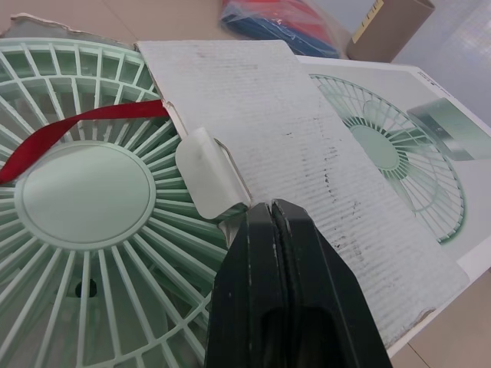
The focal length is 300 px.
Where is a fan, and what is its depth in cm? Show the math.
Location: (408, 157)
Opposite edges: (350, 82), (461, 226)
Span in pixels = √((461 - 350)² + (226 - 82)²) = 182 px
Actual span ≈ 9.5 cm
Depth = focal length · actual span / span in pixels = 300 · 9.5 / 182 = 15.7 cm
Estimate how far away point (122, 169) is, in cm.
9.7
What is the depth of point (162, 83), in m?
0.117
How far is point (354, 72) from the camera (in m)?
0.183
